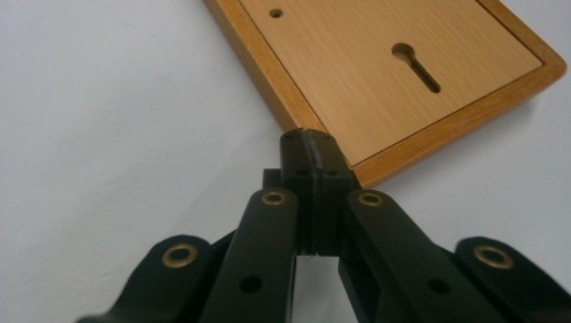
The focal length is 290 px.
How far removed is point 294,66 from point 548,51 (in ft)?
0.394

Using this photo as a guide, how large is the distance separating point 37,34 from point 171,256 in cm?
15.8

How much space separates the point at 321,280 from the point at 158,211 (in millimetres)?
69

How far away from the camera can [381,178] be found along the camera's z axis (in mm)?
104

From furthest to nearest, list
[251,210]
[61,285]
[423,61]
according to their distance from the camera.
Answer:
[423,61], [61,285], [251,210]

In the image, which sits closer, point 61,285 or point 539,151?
point 61,285

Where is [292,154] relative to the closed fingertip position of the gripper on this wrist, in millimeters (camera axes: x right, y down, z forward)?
(-2, 2, -15)

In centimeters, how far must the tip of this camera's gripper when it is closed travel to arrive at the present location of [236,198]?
3.4

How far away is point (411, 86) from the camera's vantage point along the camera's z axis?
0.122 metres

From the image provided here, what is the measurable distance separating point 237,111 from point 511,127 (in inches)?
5.16

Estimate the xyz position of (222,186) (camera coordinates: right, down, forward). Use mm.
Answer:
(-26, 10, 121)

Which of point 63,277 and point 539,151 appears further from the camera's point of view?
point 539,151

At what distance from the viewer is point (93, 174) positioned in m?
0.120

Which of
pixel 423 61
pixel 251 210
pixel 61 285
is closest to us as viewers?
pixel 251 210

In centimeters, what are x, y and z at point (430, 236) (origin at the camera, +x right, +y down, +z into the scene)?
(5.8, 3.0, 11.7)

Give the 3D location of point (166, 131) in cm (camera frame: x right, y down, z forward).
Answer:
(-5.3, -1.4, 12.9)

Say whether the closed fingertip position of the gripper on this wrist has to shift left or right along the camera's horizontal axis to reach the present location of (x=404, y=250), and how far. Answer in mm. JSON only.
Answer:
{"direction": "right", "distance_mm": 19}

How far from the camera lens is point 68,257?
108 mm

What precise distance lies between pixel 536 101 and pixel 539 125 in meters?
0.014

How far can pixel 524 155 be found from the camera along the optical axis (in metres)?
0.134

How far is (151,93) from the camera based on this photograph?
0.448 feet

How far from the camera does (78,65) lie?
0.462ft

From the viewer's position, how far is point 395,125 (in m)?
0.112

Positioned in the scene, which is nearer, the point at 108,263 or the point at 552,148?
the point at 108,263

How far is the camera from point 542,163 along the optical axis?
133 mm

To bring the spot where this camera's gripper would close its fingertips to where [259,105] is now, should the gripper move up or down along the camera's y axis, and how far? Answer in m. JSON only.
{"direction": "up", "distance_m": 0.022}

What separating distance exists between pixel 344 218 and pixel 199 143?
0.252 feet
